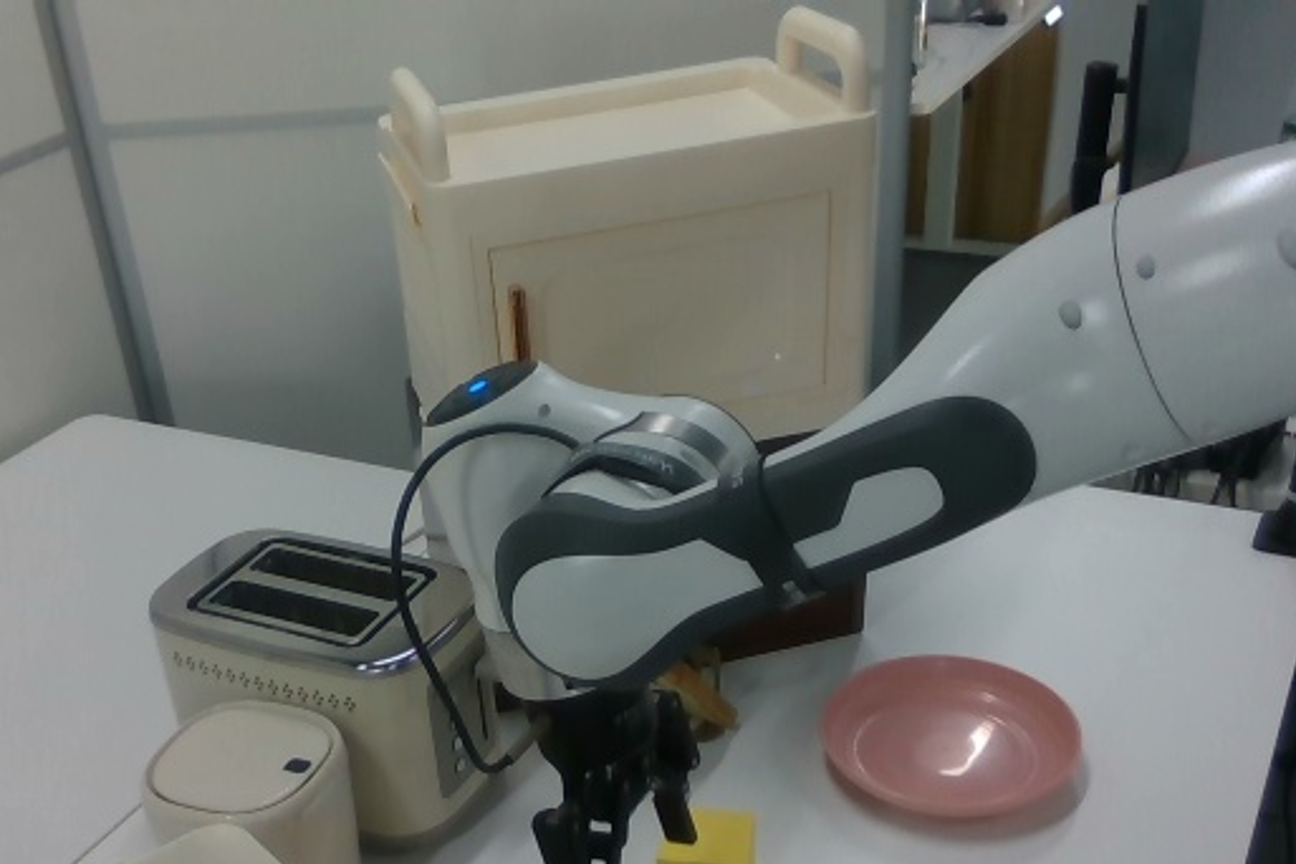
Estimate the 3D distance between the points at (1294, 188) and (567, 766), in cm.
47.9
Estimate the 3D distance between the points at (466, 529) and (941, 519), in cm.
27.0
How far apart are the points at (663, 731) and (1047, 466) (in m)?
0.39
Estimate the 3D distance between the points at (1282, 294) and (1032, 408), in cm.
9.7
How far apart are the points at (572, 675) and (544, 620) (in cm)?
3.4
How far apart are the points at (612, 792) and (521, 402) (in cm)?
25.3
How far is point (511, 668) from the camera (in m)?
0.86
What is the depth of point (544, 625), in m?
0.71
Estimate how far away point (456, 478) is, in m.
0.80
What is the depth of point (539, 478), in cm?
79.7
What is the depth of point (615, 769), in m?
0.91
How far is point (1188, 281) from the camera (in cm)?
58.7
